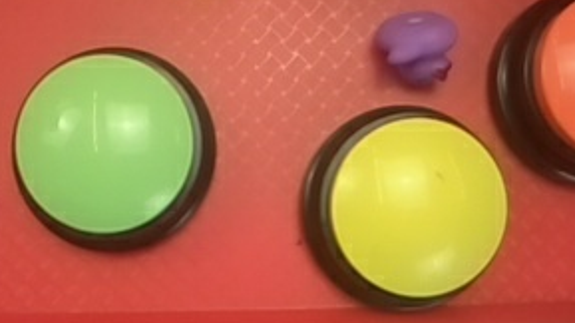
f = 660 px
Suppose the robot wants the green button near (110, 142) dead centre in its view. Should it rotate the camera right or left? left
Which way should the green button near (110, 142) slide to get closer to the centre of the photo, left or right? right
